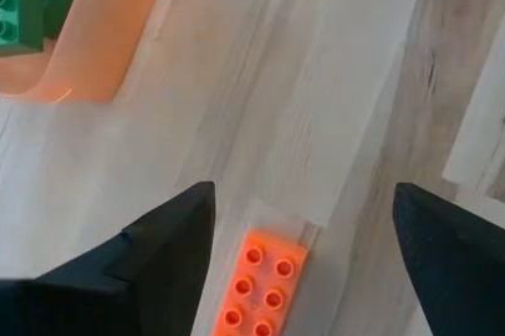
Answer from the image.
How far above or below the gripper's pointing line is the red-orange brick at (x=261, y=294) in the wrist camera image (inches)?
Nudge it 3.5 in down.
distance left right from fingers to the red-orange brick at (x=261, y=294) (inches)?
About 0.7 in left, I think.
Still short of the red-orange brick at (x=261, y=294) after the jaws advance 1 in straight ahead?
yes
